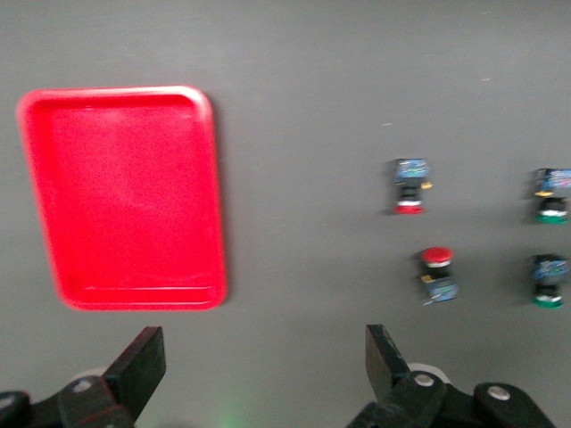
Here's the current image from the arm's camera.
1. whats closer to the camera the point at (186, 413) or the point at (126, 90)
point at (126, 90)
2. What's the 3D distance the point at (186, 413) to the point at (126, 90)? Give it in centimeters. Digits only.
55.7
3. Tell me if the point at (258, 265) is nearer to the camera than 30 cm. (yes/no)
no
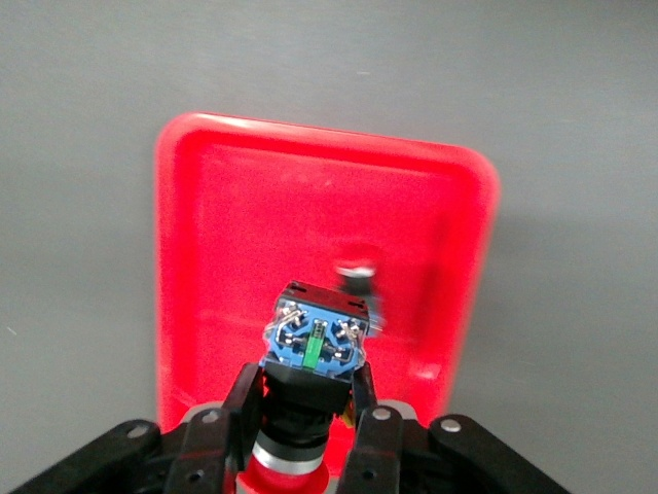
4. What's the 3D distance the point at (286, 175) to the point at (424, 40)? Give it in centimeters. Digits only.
14.9
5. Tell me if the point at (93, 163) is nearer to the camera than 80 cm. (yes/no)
yes
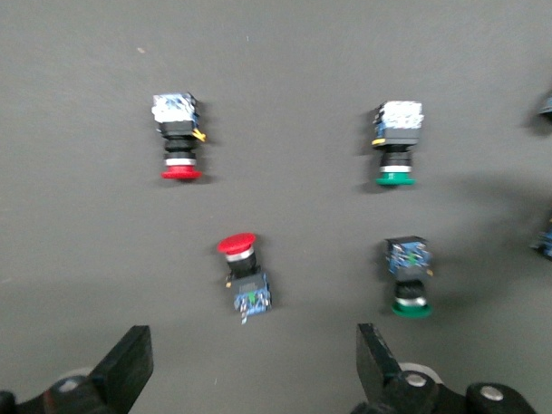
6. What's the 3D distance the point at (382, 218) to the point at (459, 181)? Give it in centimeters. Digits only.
8.7
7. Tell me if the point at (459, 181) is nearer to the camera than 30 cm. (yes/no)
no
